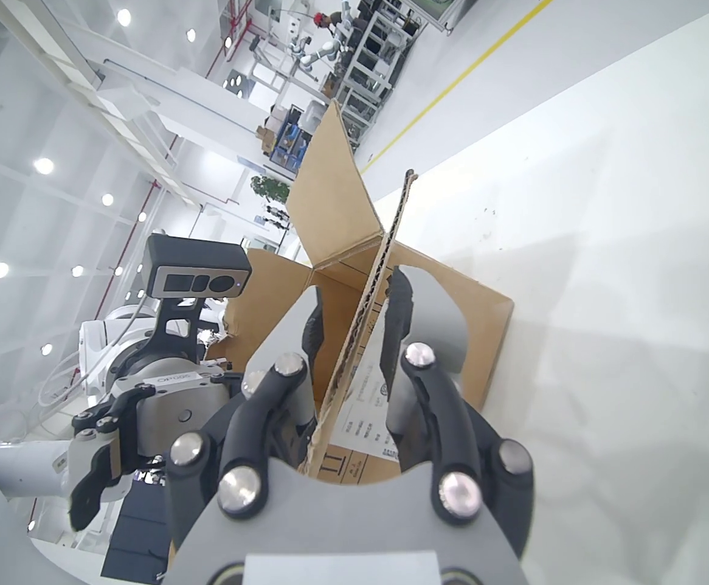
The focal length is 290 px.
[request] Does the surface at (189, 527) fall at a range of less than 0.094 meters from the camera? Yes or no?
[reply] Yes.
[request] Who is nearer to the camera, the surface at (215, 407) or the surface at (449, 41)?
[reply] The surface at (215, 407).
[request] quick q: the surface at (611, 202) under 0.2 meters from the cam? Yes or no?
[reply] No.
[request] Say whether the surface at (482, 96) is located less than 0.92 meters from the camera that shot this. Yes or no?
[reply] No.
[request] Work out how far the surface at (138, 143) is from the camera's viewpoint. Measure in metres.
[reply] ~6.02 meters.
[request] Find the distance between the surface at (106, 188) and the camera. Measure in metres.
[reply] ~6.12 meters.
